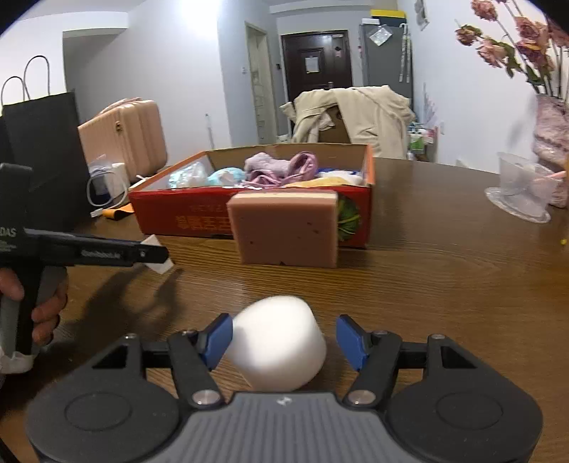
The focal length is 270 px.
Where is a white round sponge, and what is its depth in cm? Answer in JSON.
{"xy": [280, 347], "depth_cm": 12.3}
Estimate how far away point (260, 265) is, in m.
0.272
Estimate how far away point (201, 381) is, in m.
0.062
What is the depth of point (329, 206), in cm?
21.8
